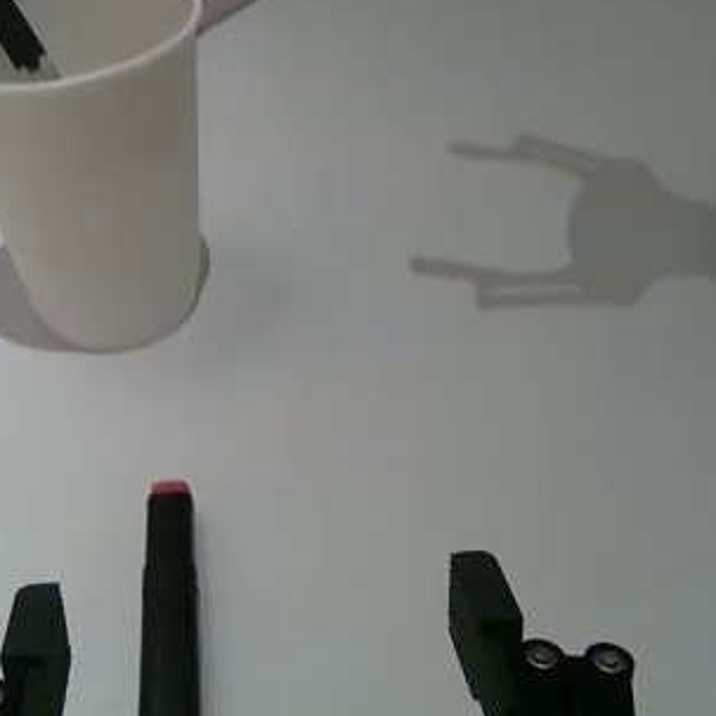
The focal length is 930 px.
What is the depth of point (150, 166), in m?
0.282
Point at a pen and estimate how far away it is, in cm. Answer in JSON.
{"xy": [164, 622], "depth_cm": 24.4}
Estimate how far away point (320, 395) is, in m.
0.319
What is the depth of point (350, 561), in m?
0.269
